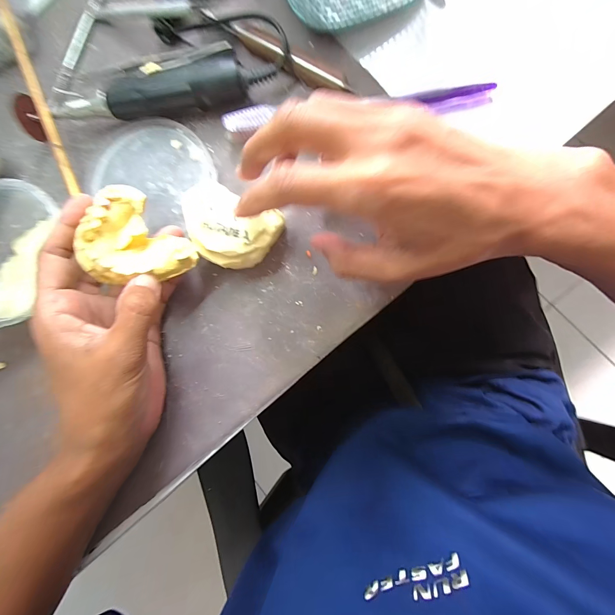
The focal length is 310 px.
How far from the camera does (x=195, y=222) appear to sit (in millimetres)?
204

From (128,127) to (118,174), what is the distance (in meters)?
0.038

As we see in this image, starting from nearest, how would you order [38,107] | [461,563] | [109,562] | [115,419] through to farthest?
[115,419] → [461,563] → [38,107] → [109,562]

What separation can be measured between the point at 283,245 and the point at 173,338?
110 millimetres

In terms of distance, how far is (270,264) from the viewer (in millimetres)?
229

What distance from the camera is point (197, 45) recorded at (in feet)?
0.810

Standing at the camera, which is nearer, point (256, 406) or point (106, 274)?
point (106, 274)

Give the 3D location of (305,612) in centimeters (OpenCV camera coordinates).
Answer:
(-0.1, 20.4, 20.6)

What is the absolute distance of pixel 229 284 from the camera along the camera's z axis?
23.3 centimetres

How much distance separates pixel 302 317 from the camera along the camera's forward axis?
0.224 metres

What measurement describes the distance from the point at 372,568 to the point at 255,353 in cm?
17.7

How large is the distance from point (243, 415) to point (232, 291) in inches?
3.61

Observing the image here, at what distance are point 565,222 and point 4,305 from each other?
0.362 meters

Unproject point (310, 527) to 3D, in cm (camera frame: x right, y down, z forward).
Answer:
(0.3, 18.8, 26.3)

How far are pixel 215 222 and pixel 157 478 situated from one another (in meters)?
0.195

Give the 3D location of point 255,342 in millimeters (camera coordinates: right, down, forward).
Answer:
(-38, 26, 229)

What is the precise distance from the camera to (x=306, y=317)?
224 millimetres

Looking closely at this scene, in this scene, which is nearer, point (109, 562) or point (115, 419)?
point (115, 419)

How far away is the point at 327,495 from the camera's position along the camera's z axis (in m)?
0.286

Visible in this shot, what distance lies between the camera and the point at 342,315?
0.725ft

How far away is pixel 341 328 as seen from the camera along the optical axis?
22.1 centimetres

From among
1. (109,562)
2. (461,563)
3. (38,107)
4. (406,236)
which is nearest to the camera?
(406,236)
